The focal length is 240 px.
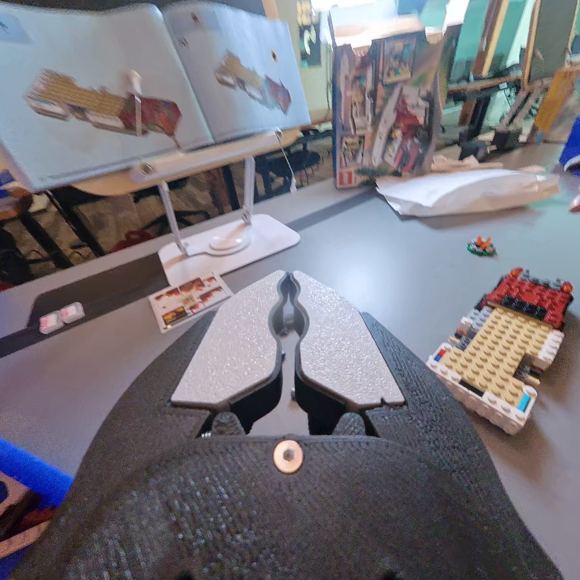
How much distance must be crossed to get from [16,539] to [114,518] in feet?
0.731

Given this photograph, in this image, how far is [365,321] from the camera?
9.2cm

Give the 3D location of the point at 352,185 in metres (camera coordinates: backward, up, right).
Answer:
(-0.598, 0.256, 0.155)

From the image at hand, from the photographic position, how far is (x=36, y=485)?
0.099 metres

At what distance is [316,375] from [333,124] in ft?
2.003

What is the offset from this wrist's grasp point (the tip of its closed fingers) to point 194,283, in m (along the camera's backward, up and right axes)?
(-0.214, 0.001, -0.139)

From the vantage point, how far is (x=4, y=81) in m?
0.196

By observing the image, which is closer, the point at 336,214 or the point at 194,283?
the point at 194,283

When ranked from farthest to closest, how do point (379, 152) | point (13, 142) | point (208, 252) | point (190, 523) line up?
point (379, 152) → point (208, 252) → point (13, 142) → point (190, 523)

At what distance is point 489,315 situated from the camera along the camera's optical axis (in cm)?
23.5

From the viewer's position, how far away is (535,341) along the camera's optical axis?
205 millimetres

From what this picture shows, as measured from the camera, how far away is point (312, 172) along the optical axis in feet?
10.247

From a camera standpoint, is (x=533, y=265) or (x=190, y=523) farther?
(x=533, y=265)

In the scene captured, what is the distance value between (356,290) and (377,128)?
0.421 metres

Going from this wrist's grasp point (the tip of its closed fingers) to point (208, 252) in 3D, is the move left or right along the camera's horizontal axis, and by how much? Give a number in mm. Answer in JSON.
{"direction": "left", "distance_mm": 138}

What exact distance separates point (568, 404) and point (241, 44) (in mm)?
484

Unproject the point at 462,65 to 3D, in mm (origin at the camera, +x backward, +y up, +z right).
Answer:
(-4131, 3818, 2926)

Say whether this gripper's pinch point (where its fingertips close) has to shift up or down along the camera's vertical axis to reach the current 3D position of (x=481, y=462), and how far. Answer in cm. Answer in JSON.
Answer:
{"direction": "down", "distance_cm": 4.6}

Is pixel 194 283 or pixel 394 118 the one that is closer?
pixel 194 283

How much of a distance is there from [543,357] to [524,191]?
36.2cm

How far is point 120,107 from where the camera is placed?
0.810 feet

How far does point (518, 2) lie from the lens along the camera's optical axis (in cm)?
384.3

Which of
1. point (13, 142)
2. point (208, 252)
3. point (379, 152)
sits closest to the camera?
point (13, 142)

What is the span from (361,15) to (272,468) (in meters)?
0.840

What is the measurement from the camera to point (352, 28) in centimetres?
53.0

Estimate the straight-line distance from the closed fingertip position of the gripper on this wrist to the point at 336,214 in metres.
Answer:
0.390

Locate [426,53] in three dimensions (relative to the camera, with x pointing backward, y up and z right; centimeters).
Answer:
(-45.0, 43.8, 25.1)
